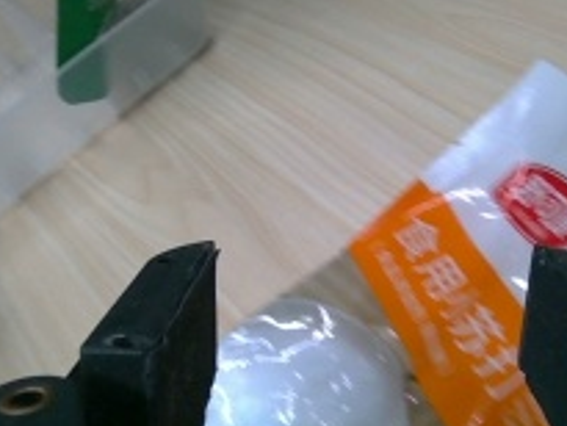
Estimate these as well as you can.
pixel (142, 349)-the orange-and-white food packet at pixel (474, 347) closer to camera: pixel (142, 349)
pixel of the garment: not visible
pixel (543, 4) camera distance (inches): 12.1
